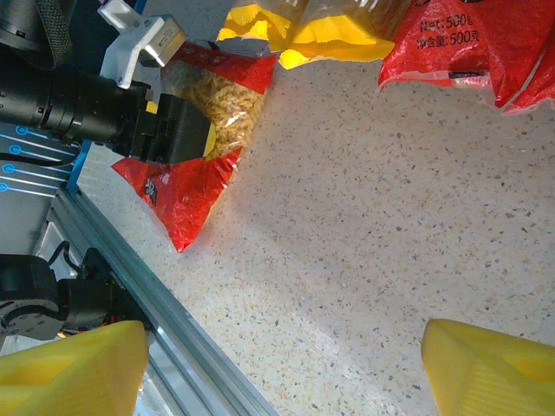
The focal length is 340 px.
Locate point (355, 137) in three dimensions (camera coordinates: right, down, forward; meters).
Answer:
(0.066, -0.064, 0.291)

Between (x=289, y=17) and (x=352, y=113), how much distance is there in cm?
9.5

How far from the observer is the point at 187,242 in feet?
1.201

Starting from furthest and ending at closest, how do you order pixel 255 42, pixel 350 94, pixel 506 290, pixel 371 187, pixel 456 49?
pixel 255 42, pixel 350 94, pixel 371 187, pixel 506 290, pixel 456 49

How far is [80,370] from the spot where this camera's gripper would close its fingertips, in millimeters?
49

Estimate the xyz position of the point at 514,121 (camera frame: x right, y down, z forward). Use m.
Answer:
(0.156, -0.059, 0.222)

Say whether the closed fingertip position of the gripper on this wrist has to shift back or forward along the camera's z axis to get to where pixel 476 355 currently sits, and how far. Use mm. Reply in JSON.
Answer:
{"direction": "back", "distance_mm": 24}

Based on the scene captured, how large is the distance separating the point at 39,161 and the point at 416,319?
2.237ft

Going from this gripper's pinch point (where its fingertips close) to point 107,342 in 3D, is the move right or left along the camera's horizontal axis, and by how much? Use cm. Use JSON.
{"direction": "left", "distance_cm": 4.0}

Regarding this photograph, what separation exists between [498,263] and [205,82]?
301mm

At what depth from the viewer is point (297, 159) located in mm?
324

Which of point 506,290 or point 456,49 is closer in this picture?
point 456,49

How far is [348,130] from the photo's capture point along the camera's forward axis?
0.296 meters

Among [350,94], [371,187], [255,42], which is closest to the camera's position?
[371,187]

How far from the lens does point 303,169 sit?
1.043 ft

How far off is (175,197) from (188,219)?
28 mm

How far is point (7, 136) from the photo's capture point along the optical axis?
0.572 meters

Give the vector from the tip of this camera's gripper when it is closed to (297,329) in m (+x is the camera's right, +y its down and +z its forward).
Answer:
(0.015, 0.068, 0.200)

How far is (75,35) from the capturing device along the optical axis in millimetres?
575

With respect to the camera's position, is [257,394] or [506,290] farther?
[257,394]

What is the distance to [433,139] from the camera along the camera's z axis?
0.252 m

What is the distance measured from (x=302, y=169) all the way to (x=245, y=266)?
0.365ft

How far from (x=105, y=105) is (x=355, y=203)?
21.9 centimetres

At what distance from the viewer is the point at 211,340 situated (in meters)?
0.352

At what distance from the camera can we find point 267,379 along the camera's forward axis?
0.303m

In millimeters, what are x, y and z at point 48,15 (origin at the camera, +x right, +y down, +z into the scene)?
(-147, -126, 216)

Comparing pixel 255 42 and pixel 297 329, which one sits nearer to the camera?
pixel 297 329
